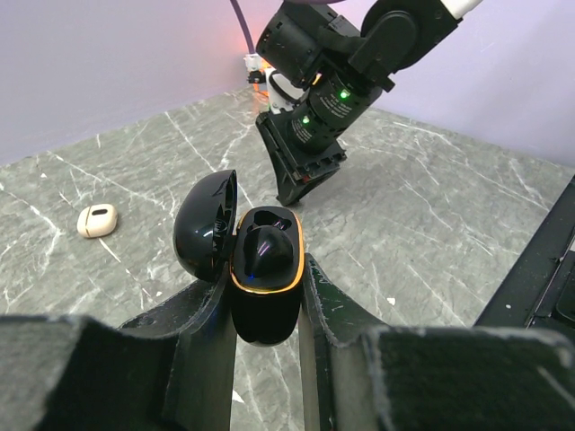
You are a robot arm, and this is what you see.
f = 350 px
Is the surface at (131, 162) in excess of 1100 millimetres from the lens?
no

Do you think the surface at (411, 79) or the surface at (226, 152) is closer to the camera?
the surface at (226, 152)

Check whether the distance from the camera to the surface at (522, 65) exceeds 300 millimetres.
yes

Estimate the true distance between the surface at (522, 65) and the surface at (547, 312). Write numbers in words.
four hundred thirty-six millimetres

